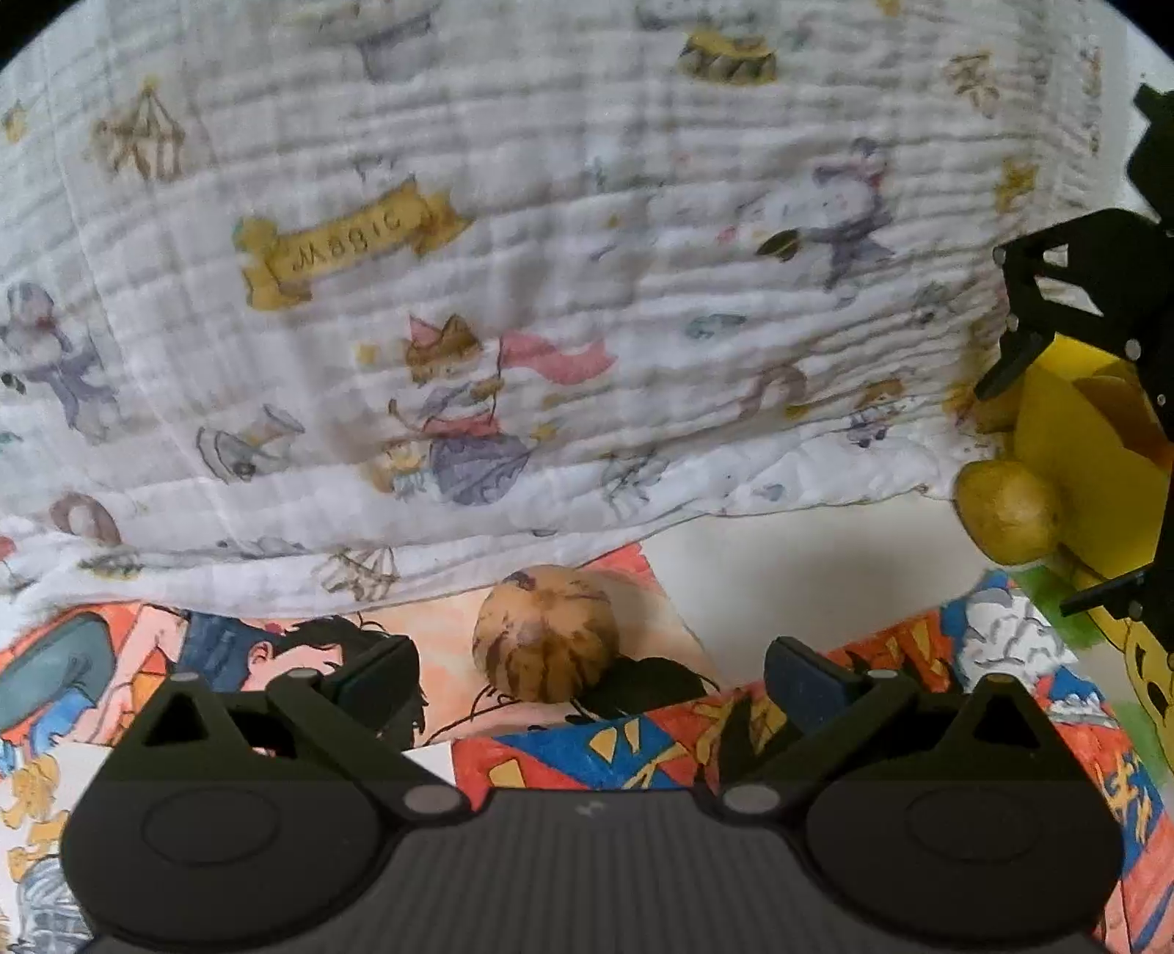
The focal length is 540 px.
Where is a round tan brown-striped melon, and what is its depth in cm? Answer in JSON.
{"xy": [544, 634], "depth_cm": 17.1}
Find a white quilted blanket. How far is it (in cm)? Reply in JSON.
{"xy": [381, 299], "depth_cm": 15.1}
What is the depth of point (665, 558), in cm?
24.5
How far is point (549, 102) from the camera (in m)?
0.127
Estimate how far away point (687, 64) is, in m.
0.127
